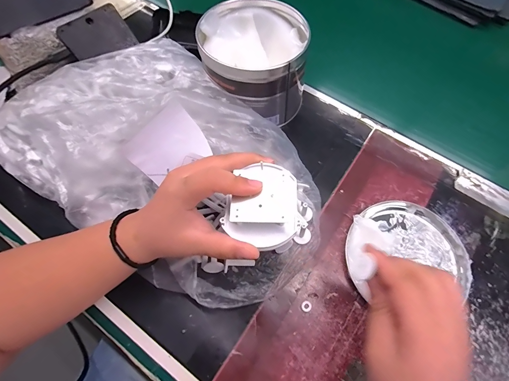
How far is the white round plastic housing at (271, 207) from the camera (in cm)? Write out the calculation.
Opposite edges: (220, 218), (311, 218)
Real size ≈ 7.2 cm
Size in the image = 311 − 220 = 91 px
Focal length ≈ 280 px
Distance from the camera = focal length × real size / size in the image = 280 × 7.2 / 91 = 22.2 cm
